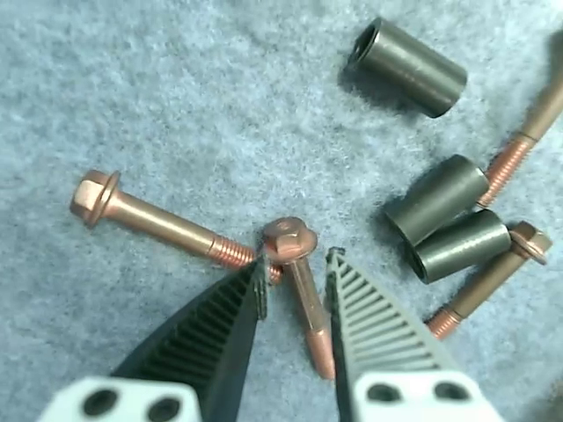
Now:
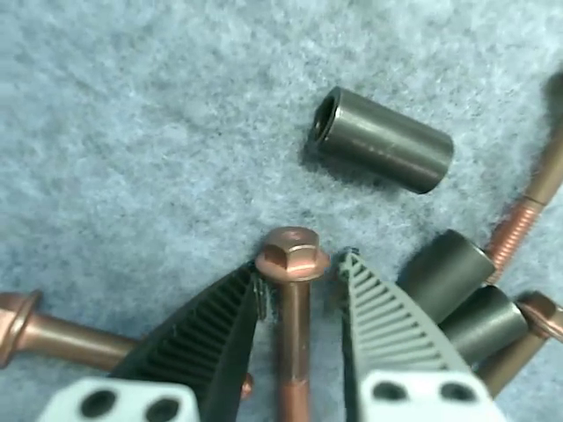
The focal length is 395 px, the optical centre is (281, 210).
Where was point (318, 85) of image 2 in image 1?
[360, 18]
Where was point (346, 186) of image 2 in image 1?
[373, 109]
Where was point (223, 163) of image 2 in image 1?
[276, 76]
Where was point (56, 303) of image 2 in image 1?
[127, 181]
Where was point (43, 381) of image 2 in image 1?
[109, 247]
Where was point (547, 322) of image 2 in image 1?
[528, 243]
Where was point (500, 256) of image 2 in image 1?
[494, 183]
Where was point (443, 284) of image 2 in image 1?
[445, 196]
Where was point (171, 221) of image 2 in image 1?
[228, 120]
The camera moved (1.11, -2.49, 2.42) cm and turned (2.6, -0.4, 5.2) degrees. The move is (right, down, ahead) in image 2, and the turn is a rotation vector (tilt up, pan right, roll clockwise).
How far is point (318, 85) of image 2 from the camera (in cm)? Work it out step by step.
Same point in image 1: (360, 18)
Lens distortion: small
Corrected for the turn = (360, 18) rotated by (-2.6, 0.4, -5.2) degrees = (345, 33)
Parallax in y = 33 - 85 = -52 px
Pixels from centre = 33 - 210 = -177 px
Depth = (focal length × move down - pixels from centre × move ahead) / parallax = (395 × (-2.49) - (-177) × 2.42) / (-52) = (-983.55 - (-428.34)) / (-52) = -555.21 / (-52) = 10.7 cm
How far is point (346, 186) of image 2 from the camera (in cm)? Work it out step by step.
Same point in image 1: (373, 109)
Lens distortion: small
Corrected for the turn = (373, 109) rotated by (-2.6, 0.4, -5.2) degrees = (366, 120)
Parallax in y = 120 - 186 = -66 px
Pixels from centre = 120 - 210 = -90 px
Depth = (focal length × move down - pixels from centre × move ahead) / parallax = (395 × (-2.49) - (-90) × 2.42) / (-66) = (-983.55 - (-217.8)) / (-66) = -765.75 / (-66) = 11.6 cm
